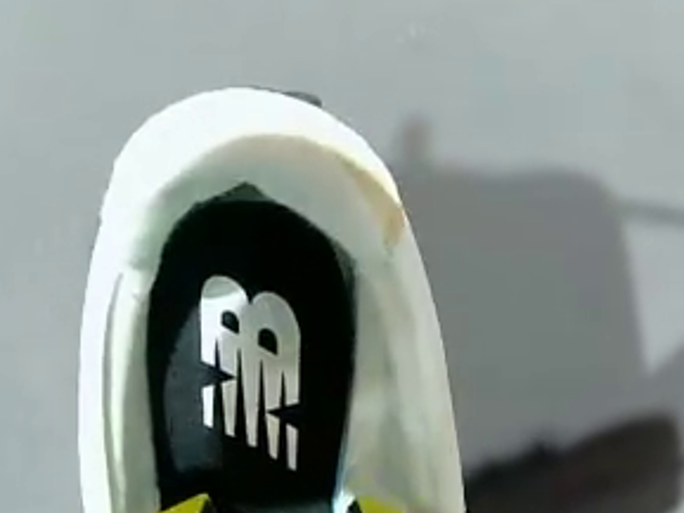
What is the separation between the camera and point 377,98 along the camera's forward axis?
194 mm

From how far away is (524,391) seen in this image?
0.627 feet

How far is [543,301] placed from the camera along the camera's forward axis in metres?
0.20

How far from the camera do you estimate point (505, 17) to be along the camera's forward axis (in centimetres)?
20.4

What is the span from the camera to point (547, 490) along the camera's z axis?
0.19m

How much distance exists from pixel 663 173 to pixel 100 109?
0.838 ft

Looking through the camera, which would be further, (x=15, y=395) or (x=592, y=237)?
(x=592, y=237)

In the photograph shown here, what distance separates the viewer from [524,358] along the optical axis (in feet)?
0.63

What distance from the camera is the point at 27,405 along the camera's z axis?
0.17 m

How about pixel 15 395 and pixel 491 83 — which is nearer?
pixel 15 395

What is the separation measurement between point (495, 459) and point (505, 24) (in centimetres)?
19.0

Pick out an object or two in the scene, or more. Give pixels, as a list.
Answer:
- white sneaker [424, 429]

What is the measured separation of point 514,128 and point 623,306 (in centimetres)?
9.1

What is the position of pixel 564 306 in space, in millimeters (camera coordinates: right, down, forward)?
(94, 19, 196)

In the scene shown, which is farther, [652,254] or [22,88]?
[652,254]

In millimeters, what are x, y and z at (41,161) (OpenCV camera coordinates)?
(-122, -43, 177)

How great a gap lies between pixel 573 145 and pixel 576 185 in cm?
1.8

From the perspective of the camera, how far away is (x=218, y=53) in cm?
18.8
